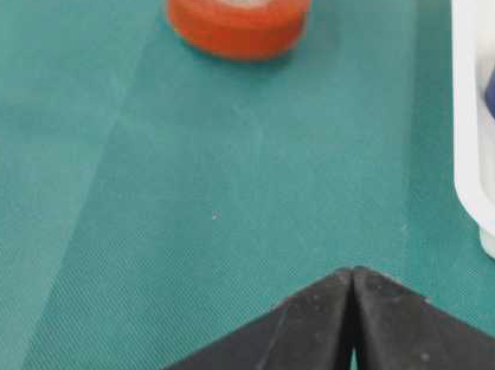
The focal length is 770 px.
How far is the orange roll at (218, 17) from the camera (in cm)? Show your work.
Actual size ≈ 6.9 cm
Opposite edges: (168, 17), (306, 17)
Size in the image = 306 - 168 = 138 px
Depth = focal length × actual size / size in the image = 770 × 6.9 / 138 = 38.5 cm
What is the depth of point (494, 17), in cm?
44.8
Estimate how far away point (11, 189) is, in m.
0.318
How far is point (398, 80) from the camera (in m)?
0.398
